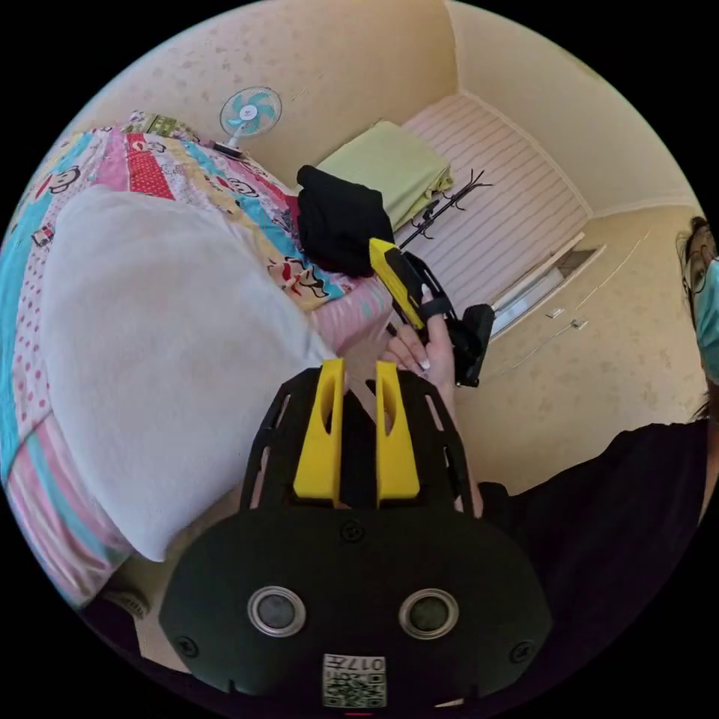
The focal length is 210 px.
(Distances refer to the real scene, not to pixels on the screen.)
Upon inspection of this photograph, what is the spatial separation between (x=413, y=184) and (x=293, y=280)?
187.1 cm

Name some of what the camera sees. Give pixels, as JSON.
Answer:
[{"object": "bedspread", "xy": [217, 180]}]

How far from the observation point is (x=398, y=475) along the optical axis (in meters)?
0.065

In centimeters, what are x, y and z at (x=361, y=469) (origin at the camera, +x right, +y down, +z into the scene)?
(-0.4, 14.1, 26.9)

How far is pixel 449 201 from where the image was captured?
152.4cm

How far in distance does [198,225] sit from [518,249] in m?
2.564

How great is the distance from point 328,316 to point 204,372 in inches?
12.33

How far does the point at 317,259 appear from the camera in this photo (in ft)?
1.810

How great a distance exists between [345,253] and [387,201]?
5.007ft

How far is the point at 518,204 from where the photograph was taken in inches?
56.42

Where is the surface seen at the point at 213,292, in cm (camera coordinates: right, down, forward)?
(-21.4, -10.5, 24.5)

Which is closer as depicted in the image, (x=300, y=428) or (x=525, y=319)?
(x=300, y=428)

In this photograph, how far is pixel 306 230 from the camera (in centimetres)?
50.1

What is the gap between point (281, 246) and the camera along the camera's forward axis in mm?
499

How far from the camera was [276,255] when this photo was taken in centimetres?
44.6

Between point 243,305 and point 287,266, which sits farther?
point 287,266

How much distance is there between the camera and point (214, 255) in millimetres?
284

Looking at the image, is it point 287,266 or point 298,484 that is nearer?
point 298,484
